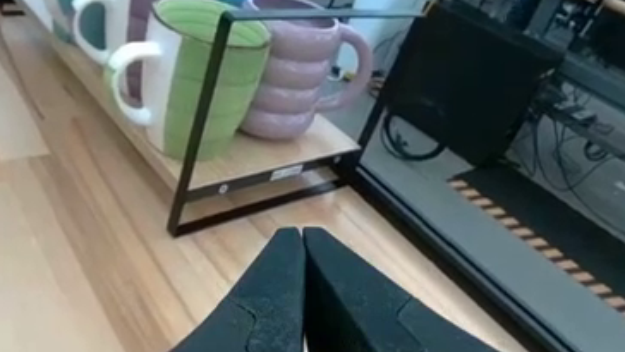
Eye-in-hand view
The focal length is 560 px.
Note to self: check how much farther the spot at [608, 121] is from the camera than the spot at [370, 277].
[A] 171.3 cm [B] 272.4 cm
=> [B] 272.4 cm
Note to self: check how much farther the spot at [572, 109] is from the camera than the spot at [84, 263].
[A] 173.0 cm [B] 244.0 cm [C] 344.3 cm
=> [B] 244.0 cm
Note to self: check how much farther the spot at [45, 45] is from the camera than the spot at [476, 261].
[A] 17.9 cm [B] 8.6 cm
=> [B] 8.6 cm
